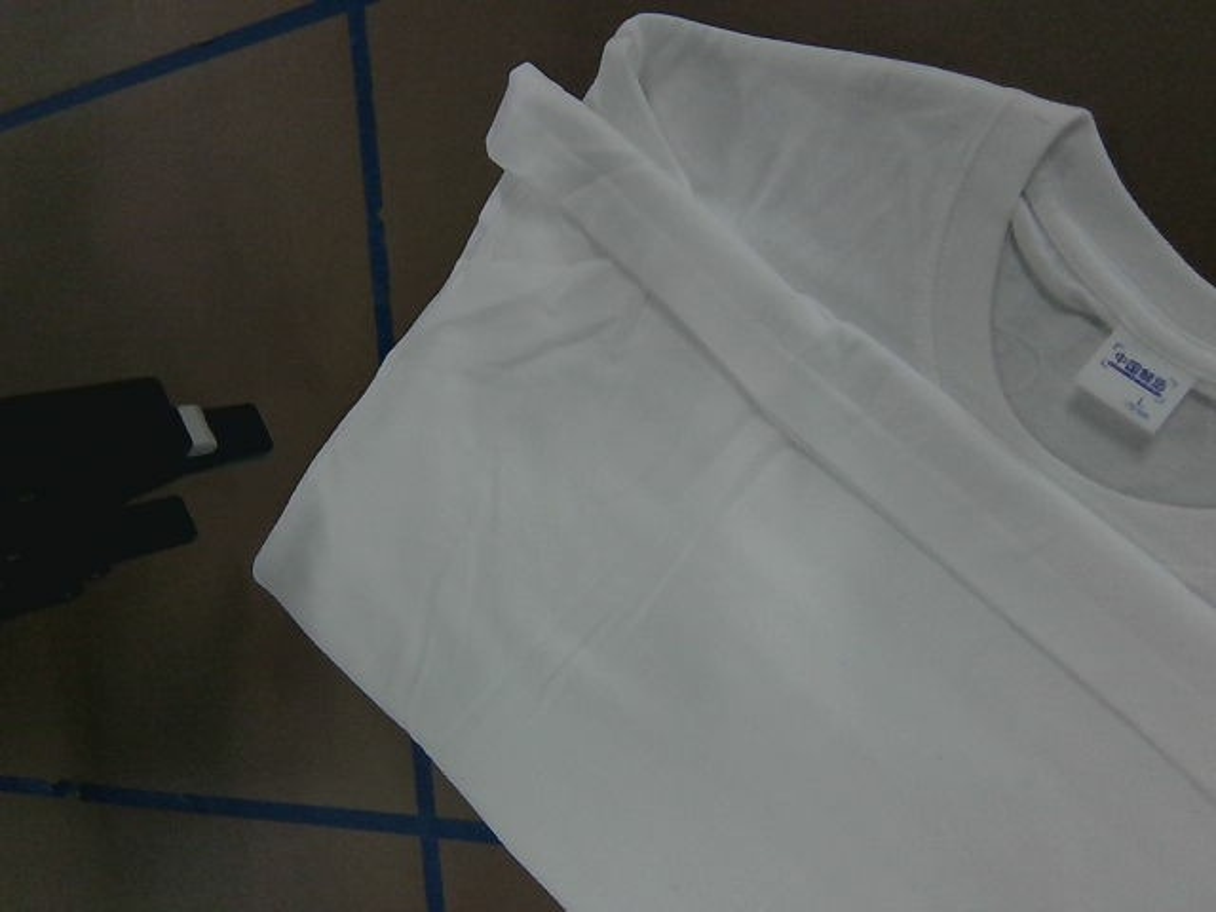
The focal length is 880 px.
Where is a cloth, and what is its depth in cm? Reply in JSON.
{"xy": [690, 531], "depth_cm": 36.1}
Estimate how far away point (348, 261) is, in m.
0.418
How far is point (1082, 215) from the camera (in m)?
0.306
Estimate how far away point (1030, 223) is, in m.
0.311
